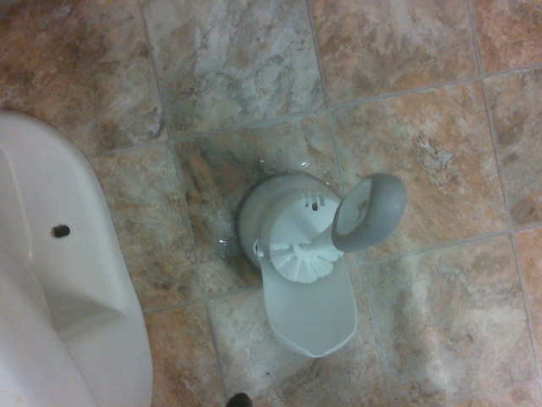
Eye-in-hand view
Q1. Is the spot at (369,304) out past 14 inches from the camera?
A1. yes

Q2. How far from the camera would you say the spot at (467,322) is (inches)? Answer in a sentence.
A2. The spot at (467,322) appears at a camera distance of 25.7 inches.

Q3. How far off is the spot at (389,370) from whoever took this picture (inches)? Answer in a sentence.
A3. The spot at (389,370) has a depth from the camera of 25.6 inches.

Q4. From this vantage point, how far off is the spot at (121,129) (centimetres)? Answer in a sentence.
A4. From the lens, the spot at (121,129) is about 62.1 centimetres away.

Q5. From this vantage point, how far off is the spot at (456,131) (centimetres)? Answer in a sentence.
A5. The spot at (456,131) is at a depth of 64.7 centimetres.

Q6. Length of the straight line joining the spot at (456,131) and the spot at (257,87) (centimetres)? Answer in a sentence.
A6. The spot at (456,131) and the spot at (257,87) are 25.3 centimetres apart.

